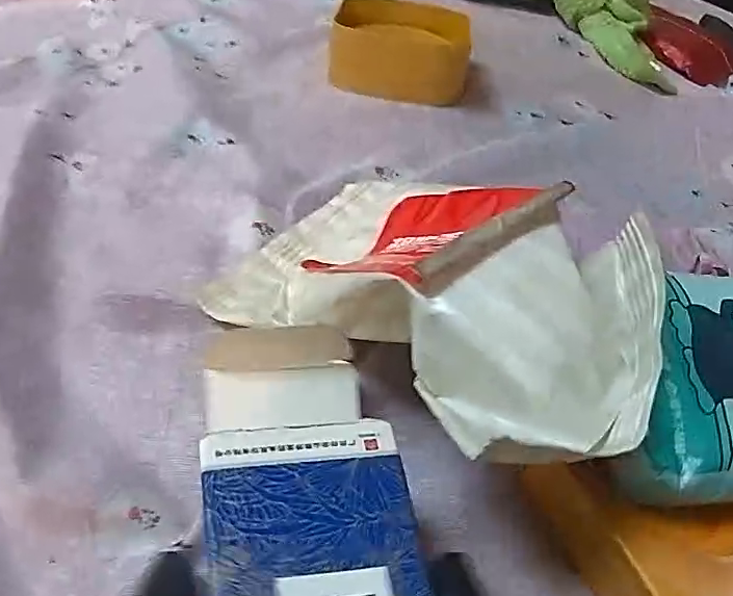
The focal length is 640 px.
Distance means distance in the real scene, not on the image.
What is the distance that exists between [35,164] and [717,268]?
0.860 feet

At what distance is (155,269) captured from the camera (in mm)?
182

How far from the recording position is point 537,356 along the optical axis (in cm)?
10.3

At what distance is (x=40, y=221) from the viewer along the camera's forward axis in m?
0.19

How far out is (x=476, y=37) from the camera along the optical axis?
353mm

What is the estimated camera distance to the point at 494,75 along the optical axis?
316 millimetres

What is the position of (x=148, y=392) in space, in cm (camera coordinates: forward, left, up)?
(14.9, 5.3, -2.2)

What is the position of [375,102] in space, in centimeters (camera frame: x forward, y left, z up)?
(27.5, -0.5, 8.7)

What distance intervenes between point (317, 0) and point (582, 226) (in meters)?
0.24

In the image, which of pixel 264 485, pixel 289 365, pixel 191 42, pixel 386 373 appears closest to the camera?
pixel 264 485

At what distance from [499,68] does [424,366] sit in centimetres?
26.5

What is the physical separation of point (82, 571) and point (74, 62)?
259 millimetres

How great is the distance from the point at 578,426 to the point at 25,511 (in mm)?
113

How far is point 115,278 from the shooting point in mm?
177

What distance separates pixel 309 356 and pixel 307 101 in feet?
0.56

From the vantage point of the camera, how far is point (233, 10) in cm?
34.6

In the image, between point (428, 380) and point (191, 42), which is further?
point (191, 42)

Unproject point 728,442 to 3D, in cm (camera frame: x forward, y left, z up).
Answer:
(10.8, -7.1, -2.5)

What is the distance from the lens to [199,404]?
0.15 m

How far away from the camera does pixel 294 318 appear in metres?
0.14

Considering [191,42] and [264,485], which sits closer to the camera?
[264,485]

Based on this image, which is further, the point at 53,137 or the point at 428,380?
the point at 53,137

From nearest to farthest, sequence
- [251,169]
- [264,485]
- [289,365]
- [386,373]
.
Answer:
[264,485] → [289,365] → [386,373] → [251,169]
